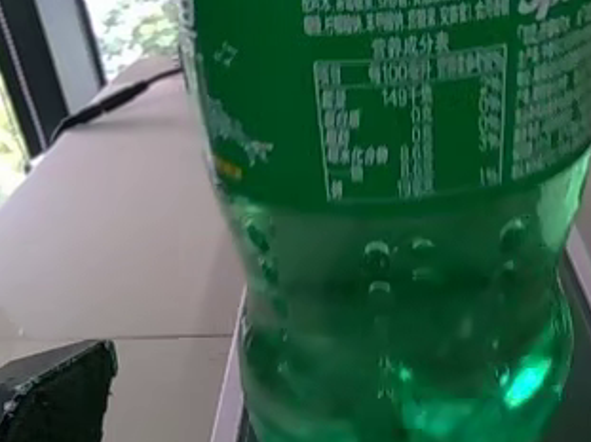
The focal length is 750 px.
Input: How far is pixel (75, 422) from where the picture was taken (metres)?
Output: roughly 0.083 m
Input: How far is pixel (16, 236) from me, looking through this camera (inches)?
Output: roughly 17.6 in
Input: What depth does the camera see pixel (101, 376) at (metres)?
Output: roughly 0.095 m
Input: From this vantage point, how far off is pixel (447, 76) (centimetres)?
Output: roughly 10.3 cm
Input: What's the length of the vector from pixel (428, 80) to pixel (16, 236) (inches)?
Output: roughly 15.4 in
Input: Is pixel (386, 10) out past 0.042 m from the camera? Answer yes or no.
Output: yes
